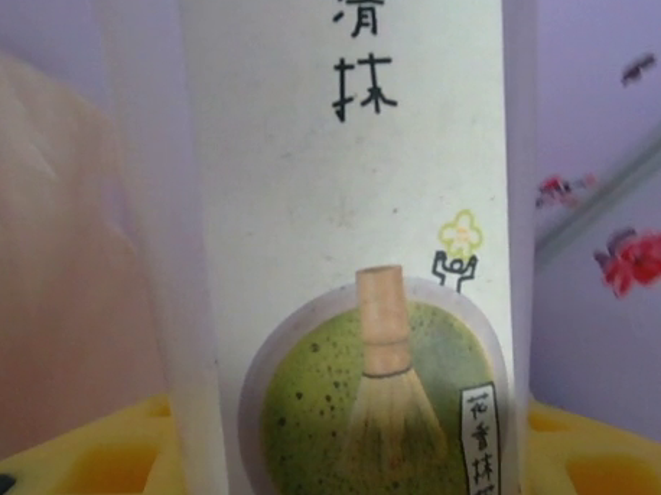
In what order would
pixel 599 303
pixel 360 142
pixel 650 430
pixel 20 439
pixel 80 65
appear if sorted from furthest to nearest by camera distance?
pixel 599 303
pixel 650 430
pixel 20 439
pixel 80 65
pixel 360 142

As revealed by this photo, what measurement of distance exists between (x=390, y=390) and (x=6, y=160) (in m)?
0.304

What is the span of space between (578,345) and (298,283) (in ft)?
2.855

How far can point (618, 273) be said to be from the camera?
2.590 feet

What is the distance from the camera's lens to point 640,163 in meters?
0.750

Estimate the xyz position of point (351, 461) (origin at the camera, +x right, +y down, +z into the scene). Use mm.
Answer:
(2, 24, 66)

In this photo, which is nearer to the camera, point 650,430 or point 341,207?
point 341,207

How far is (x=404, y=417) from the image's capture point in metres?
0.065

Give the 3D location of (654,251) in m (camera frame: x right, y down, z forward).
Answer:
(0.441, 0.006, 0.751)

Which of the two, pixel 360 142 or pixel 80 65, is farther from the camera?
pixel 80 65

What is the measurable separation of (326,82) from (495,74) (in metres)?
0.019

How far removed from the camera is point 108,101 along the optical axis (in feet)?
1.298

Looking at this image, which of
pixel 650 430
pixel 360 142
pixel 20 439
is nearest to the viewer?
pixel 360 142

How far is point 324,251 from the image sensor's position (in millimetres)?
61

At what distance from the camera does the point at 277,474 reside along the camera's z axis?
2.57 inches

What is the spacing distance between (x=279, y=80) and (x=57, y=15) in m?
0.342

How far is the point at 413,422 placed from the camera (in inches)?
2.59

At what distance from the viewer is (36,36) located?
342mm

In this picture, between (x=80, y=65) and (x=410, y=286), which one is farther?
(x=80, y=65)

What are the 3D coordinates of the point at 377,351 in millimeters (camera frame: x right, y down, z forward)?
(5, 11, 64)

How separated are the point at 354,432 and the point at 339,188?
0.090ft

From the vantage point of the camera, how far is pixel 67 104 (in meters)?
0.280
